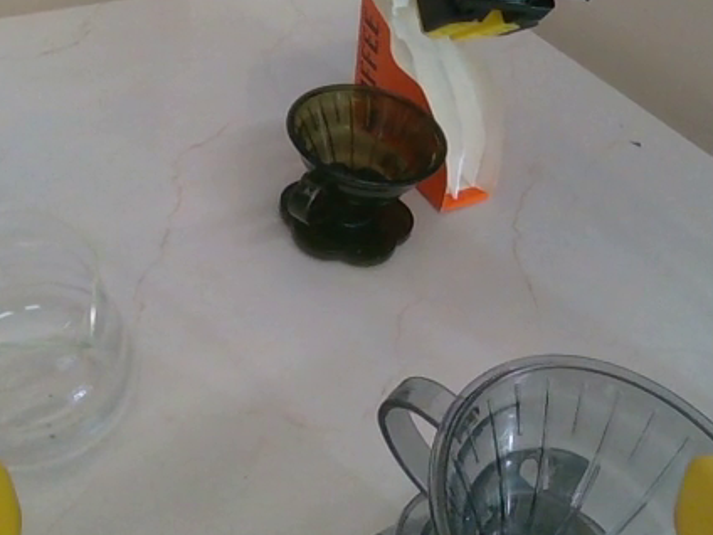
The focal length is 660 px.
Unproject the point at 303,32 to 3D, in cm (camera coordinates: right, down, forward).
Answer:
(-5.3, -23.6, 65.6)

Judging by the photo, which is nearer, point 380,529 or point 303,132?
point 380,529

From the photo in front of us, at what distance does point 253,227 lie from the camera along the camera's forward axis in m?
0.465

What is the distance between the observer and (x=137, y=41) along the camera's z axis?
58.8 centimetres

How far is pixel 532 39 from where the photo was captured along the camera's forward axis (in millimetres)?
745

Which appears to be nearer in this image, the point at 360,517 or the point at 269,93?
the point at 360,517

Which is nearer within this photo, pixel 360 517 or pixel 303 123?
pixel 360 517

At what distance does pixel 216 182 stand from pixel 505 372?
33.3 cm

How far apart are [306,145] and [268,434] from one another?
191 millimetres

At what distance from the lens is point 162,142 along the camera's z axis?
0.505 m

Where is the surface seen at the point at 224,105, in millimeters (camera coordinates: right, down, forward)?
(-112, -137, 552)

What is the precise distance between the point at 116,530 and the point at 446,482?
20.2 cm

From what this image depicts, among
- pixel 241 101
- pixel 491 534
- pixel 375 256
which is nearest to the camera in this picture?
pixel 491 534

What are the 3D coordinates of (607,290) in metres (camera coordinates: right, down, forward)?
(0.186, 0.017, 0.496)

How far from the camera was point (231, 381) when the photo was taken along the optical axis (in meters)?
0.381

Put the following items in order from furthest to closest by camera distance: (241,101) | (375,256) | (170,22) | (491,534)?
(170,22) → (241,101) → (375,256) → (491,534)

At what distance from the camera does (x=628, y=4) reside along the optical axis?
72.3cm

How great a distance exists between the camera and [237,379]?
0.382 metres

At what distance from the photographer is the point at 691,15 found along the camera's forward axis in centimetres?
67.8

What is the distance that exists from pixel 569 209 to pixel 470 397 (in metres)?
0.392

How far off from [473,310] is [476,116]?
0.479 ft

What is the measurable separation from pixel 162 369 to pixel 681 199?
472 mm

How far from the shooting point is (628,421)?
0.219 metres
